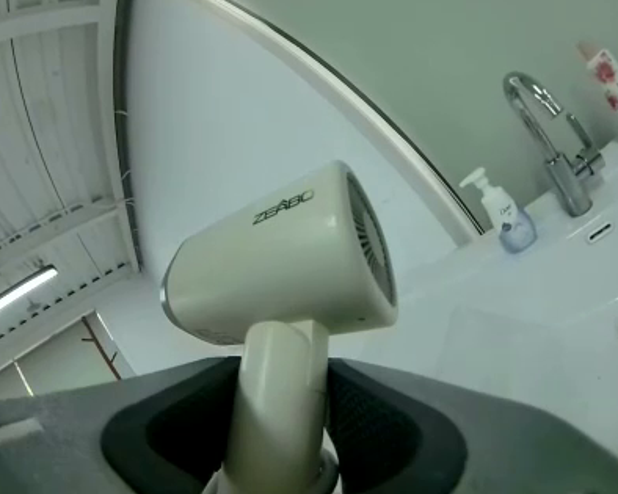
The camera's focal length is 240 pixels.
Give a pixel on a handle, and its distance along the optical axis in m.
[273, 394], 0.06m
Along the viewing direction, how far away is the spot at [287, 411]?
0.06m
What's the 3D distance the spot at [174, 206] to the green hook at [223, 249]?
can't see any green hook
